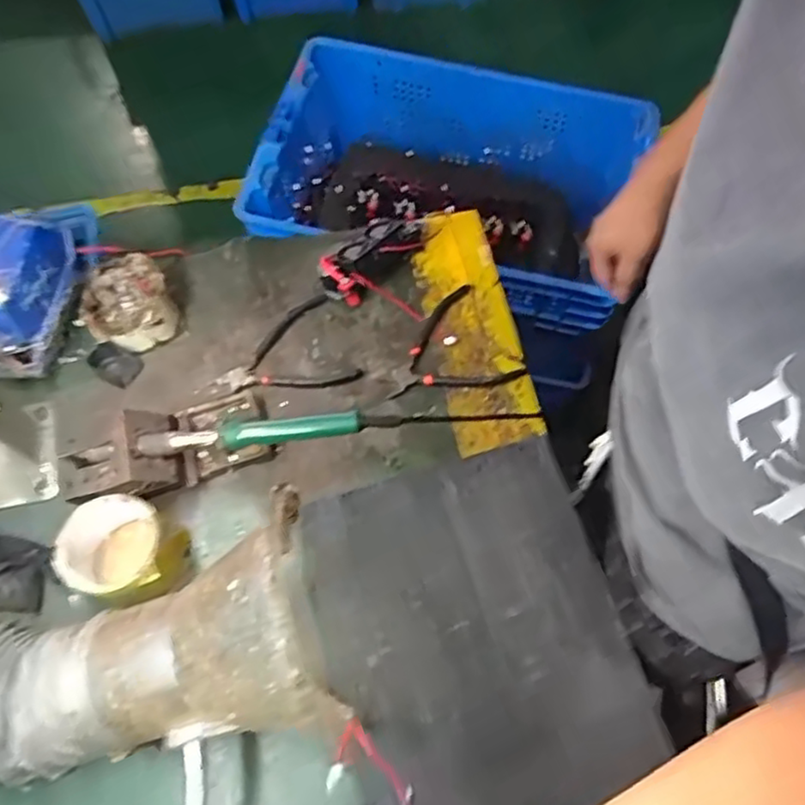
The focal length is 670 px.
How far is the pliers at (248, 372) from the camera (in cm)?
71.3
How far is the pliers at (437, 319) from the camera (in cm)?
72.8
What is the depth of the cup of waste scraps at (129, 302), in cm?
70.5
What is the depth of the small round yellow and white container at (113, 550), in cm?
59.2
